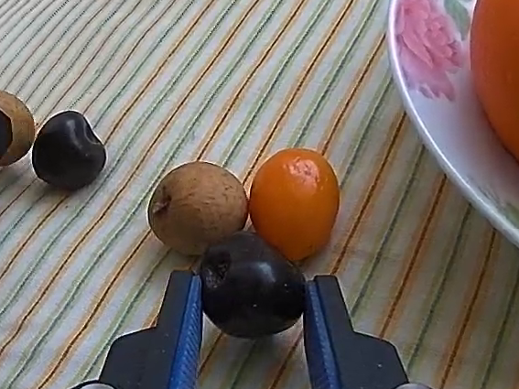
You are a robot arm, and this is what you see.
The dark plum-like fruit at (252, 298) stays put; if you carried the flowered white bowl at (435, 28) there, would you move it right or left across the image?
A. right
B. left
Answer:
B
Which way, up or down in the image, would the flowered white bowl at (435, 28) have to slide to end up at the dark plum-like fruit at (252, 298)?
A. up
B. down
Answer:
B
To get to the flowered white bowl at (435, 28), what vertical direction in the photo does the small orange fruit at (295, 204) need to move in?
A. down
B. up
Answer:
B
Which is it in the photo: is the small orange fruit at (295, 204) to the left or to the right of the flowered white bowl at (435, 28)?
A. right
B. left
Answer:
B
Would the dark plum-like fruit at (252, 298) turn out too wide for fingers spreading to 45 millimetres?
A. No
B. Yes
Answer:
A
